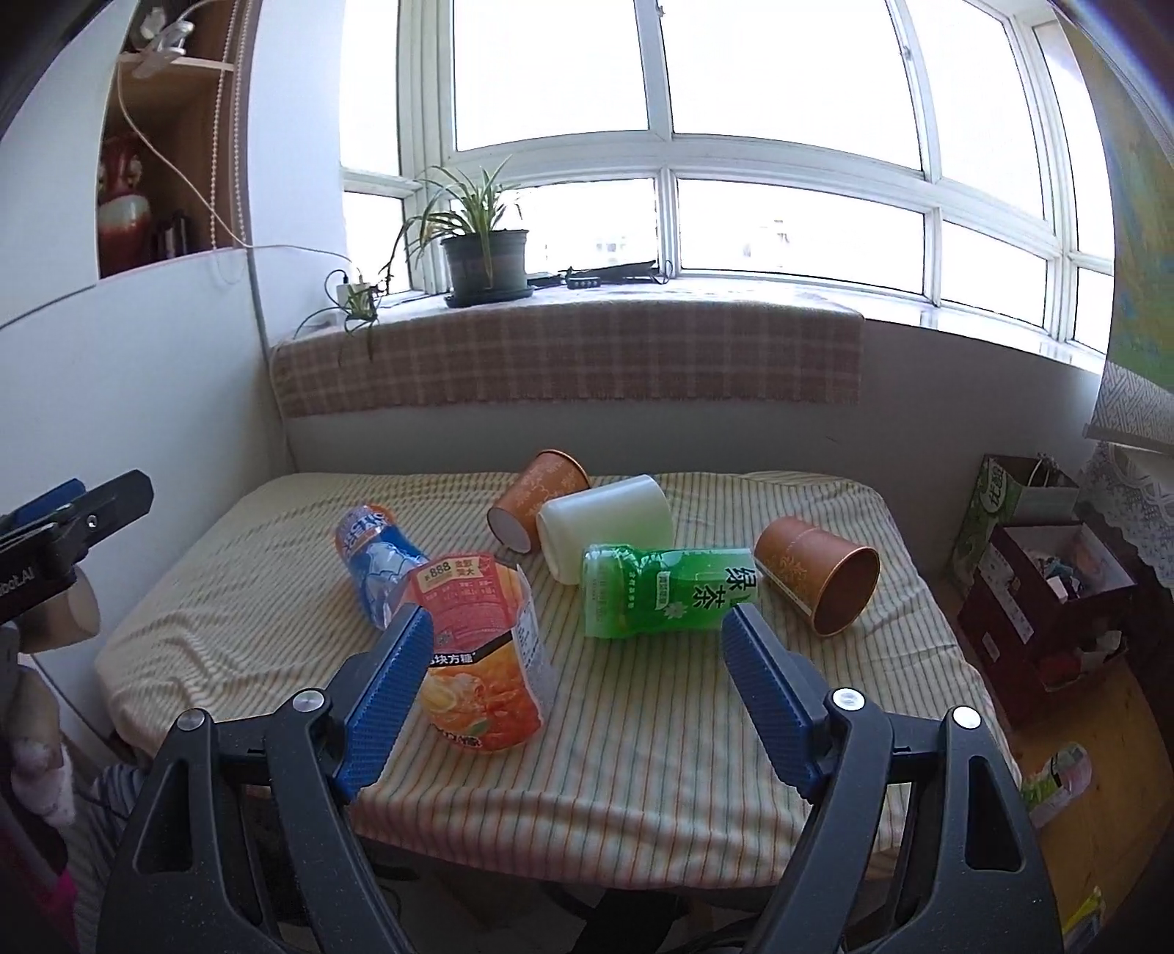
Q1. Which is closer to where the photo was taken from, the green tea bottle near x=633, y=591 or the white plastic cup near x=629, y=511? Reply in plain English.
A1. Going with the green tea bottle.

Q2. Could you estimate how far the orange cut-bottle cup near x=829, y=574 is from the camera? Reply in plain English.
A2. Estimated at 26 centimeters.

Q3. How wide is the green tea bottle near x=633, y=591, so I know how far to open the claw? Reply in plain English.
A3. Around 5 centimeters across.

